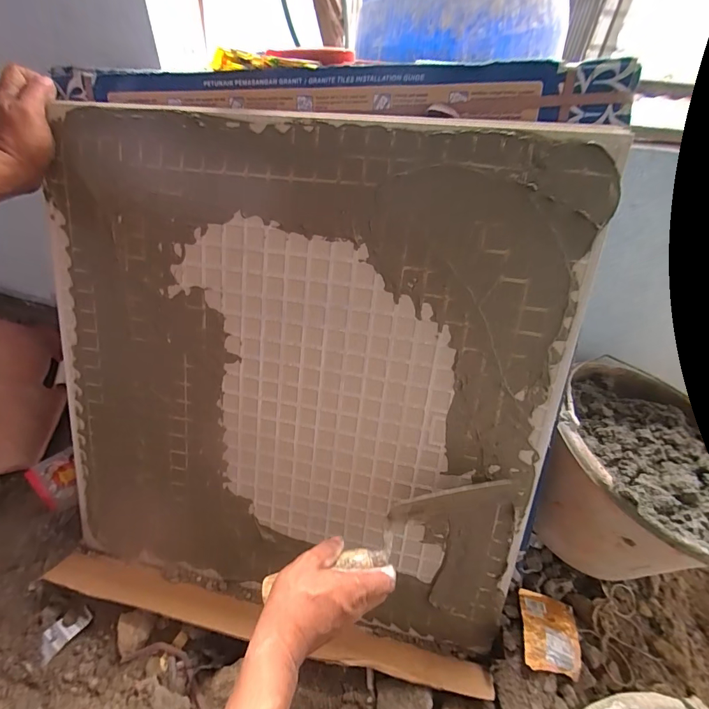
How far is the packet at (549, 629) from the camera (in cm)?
46.6
